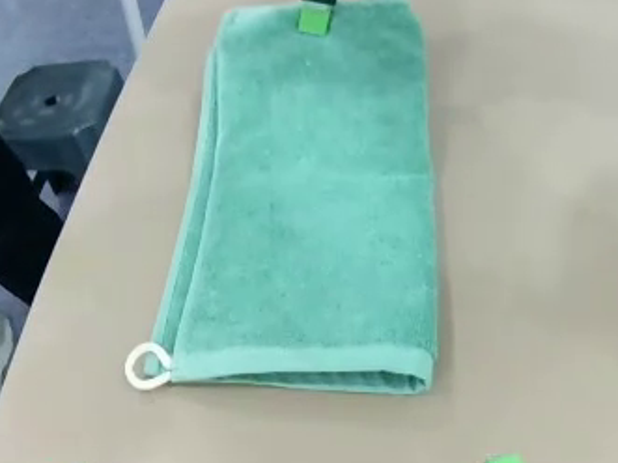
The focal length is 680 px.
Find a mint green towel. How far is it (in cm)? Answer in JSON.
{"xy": [301, 282], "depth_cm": 43.6}
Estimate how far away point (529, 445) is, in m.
0.37
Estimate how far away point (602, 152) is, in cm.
50.5
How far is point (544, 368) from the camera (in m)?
0.40
